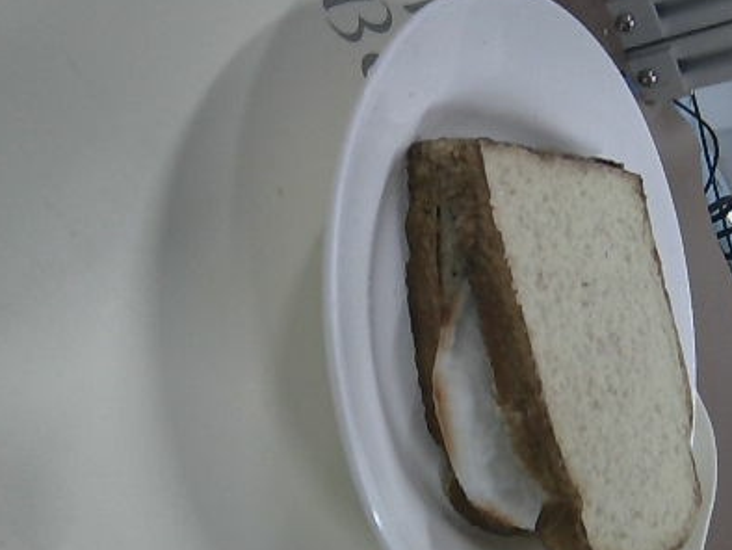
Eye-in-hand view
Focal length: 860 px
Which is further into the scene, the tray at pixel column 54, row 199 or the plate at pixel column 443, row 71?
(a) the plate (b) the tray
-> (a) the plate
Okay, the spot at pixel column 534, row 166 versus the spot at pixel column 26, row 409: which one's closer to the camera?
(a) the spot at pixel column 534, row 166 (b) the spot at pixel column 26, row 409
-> (b) the spot at pixel column 26, row 409
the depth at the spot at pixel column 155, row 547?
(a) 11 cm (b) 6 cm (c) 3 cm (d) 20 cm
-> (d) 20 cm
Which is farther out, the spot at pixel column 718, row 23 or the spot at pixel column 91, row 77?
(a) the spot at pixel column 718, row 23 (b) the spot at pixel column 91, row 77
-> (a) the spot at pixel column 718, row 23
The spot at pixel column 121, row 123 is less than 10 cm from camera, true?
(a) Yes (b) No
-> (b) No
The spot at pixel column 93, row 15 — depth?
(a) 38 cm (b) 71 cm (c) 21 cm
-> (c) 21 cm
